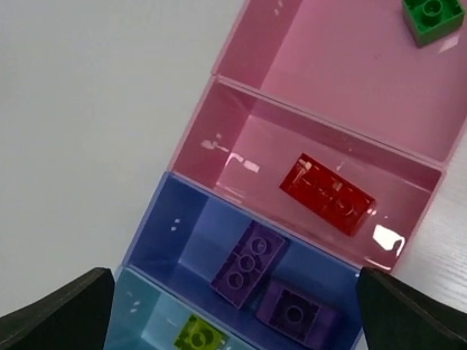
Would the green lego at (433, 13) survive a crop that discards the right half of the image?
no
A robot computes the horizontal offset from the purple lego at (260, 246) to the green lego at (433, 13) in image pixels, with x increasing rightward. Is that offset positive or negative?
positive
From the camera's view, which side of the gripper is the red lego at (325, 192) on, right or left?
right
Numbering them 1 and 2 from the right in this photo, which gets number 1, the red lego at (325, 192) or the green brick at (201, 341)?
the red lego
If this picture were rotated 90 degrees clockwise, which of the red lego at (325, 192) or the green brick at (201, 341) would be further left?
the green brick
